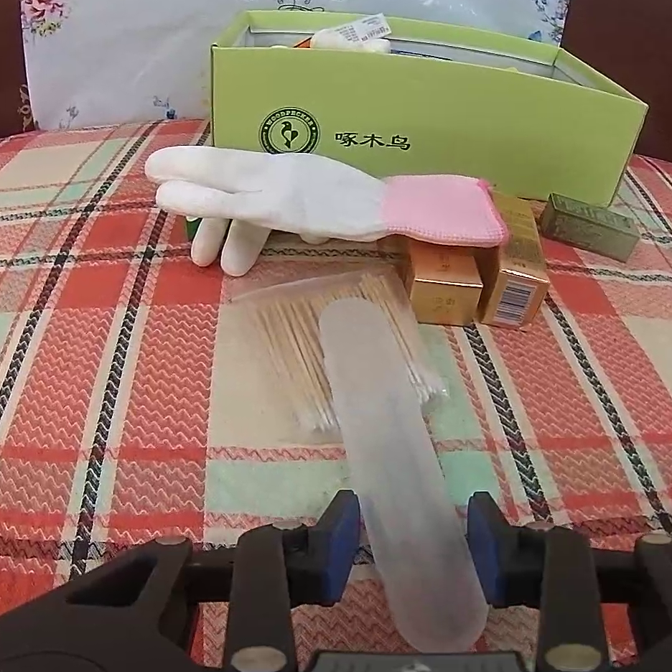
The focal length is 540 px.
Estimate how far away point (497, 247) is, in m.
0.240
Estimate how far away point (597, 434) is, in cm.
21.0
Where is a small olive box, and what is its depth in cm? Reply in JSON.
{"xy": [587, 227], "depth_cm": 31.2}
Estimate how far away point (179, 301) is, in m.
0.225
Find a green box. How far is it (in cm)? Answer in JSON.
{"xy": [515, 113], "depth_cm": 30.0}
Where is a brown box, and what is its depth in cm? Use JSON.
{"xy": [444, 285], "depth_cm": 22.7}
